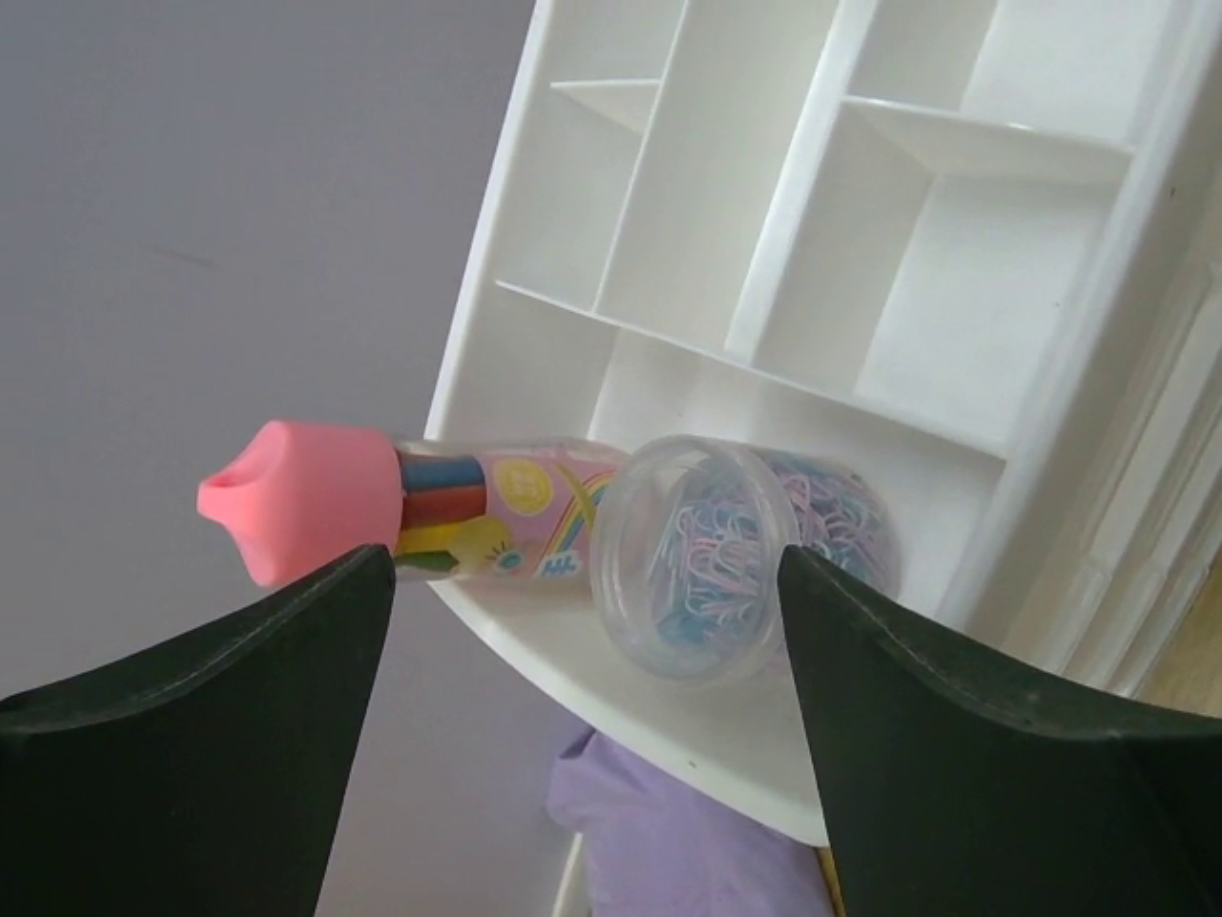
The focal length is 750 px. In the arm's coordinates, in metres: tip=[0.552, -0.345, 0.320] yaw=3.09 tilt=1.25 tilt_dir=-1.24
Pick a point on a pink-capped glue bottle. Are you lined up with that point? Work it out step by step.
Pink-capped glue bottle: pixel (316, 491)
Where the gripper would land if lowered vertically: (746, 572)
Offset right in the picture ≈ -0.063 m
Offset up in the picture ≈ 0.019 m
Picture right, in the arm's axes = (cos(yaw), sin(yaw)) = (cos(3.09), sin(3.09)) = (-0.999, 0.052)
Picture up, in the arm's axes = (-sin(yaw), cos(yaw)) = (-0.052, -0.999)
Move = offset right × picture right + offset up × picture up = -0.063 × (-0.999, 0.052) + 0.019 × (-0.052, -0.999) = (0.062, -0.022) m
Target = tip + move = (0.552, -0.345) + (0.062, -0.022) = (0.614, -0.367) m
Distance to move = √(0.062² + (-0.022)²) = 0.066 m
Lined up (within 0.02 m)? 0.066 ≥ 0.02, so no
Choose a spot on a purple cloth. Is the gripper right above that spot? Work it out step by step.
Purple cloth: pixel (669, 851)
Where the gripper would land if lowered vertically: (746, 572)
Offset right in the picture ≈ -0.235 m
Offset up in the picture ≈ -0.151 m
Picture right, in the arm's axes = (cos(yaw), sin(yaw)) = (cos(3.09), sin(3.09)) = (-0.999, 0.052)
Picture up, in the arm's axes = (-sin(yaw), cos(yaw)) = (-0.052, -0.999)
Move = offset right × picture right + offset up × picture up = -0.235 × (-0.999, 0.052) + (-0.151) × (-0.052, -0.999) = (0.243, 0.139) m
Target = tip + move = (0.552, -0.345) + (0.243, 0.139) = (0.795, -0.206) m
Distance to move = √(0.243² + 0.139²) = 0.280 m
Lined up (within 0.02 m)? 0.280 ≥ 0.02, so no
